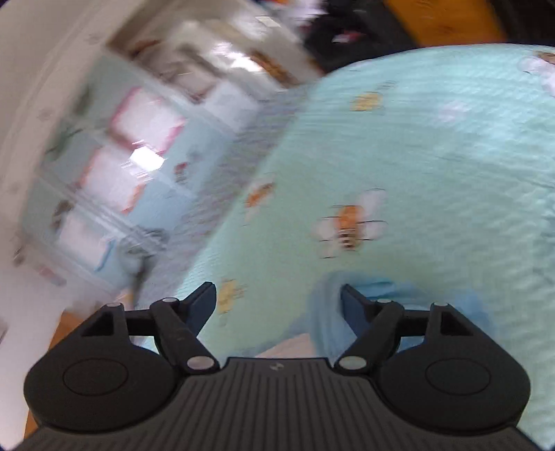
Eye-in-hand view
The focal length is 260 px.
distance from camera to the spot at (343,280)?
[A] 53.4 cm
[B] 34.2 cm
B
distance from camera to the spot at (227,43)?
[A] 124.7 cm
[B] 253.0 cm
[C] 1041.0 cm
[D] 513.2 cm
B
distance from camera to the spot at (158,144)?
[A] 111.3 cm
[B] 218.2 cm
B
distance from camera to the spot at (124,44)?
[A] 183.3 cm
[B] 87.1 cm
A
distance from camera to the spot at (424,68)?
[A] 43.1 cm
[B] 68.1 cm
A
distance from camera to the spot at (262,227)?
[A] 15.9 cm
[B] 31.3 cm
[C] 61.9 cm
C
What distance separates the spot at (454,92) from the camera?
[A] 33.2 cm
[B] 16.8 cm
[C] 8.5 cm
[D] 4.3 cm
A
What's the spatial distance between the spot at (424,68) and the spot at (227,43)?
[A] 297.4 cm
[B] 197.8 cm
A
